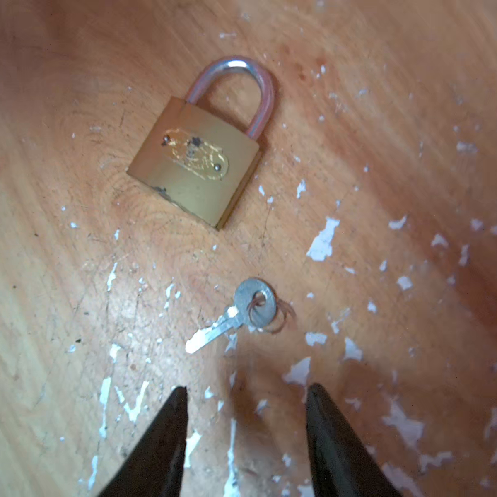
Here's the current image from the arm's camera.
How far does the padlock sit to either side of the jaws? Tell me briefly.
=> Looks like 0.8 in to the left.
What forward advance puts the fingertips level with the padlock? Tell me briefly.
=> Around 2.3 in forward.
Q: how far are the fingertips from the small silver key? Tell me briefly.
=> About 1.4 in.
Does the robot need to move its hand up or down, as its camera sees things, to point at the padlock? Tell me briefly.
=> Should be up.
